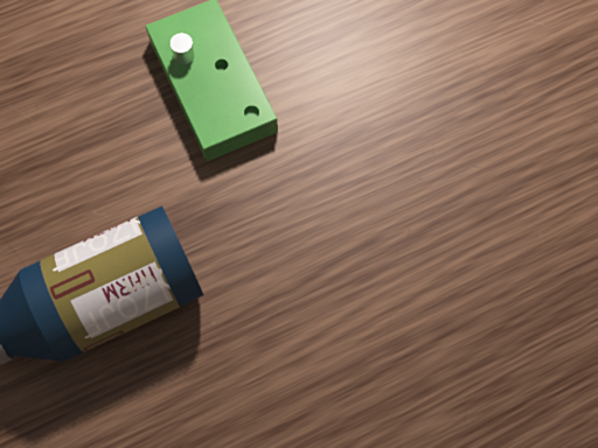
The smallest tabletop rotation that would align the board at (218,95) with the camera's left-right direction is 65°.
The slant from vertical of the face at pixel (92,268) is 85°.
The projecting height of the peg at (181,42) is 1.5 centimeters.
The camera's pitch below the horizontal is 71°.
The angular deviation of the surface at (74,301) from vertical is 70°.
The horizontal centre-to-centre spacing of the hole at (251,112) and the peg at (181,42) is 5.9 centimeters.
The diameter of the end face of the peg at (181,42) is 1.3 centimeters.
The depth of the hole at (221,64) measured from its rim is 0.6 centimeters.
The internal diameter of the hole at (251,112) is 1.0 centimeters.
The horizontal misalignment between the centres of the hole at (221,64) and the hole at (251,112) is 3.9 centimeters.
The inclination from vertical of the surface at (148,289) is 47°.
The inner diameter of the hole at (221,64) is 0.9 centimeters.
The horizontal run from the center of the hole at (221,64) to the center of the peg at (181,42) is 2.5 centimeters.
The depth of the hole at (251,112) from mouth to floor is 0.4 centimeters.
